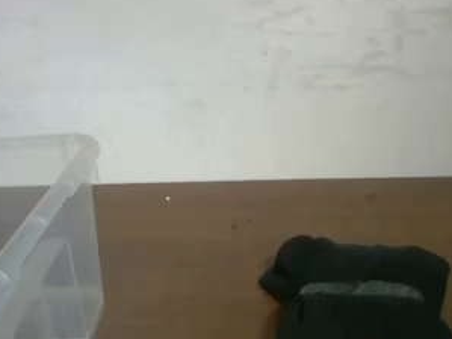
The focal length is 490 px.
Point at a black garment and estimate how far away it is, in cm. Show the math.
Pixel: (315, 261)
Opposite edges: (272, 267), (446, 281)
Apparent size = sqrt((446 - 272)^2 + (281 - 267)^2) = 175 px
Real size: about 13.9 cm
Distance = focal length * real size / apparent size = 490 * 13.9 / 175 = 38.9 cm
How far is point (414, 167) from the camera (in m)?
0.61
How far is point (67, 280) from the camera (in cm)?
35.2
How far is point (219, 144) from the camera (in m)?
0.61
